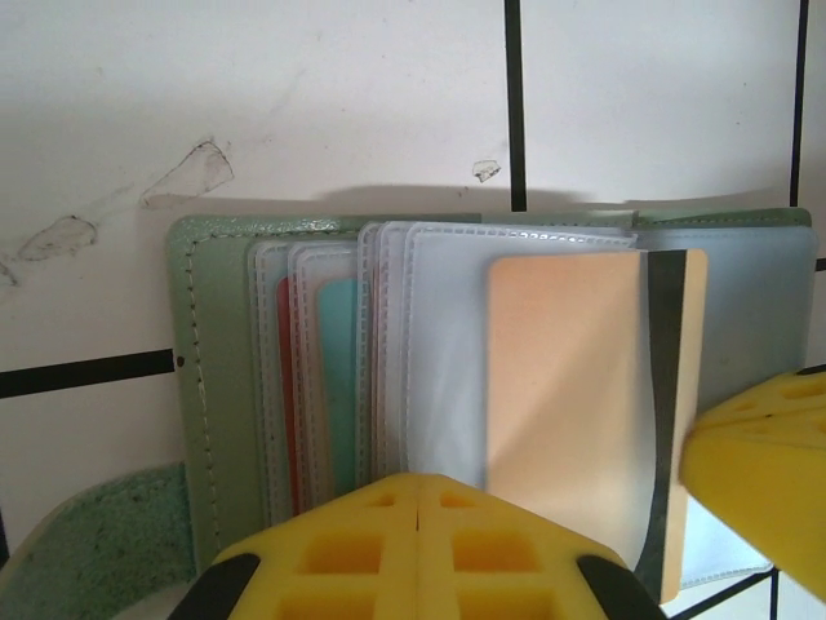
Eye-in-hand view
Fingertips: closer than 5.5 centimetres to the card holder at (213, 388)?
Yes.
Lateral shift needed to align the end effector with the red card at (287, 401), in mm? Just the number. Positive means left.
23
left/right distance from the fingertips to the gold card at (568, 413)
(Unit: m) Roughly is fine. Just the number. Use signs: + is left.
-0.03
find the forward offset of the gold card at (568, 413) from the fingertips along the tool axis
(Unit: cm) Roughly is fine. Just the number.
1
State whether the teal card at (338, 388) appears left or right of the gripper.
left
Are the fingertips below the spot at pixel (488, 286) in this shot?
Yes.
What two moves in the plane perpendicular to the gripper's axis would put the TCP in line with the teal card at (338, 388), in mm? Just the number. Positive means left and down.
[14, -21]
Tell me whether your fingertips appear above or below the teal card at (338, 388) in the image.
Below.
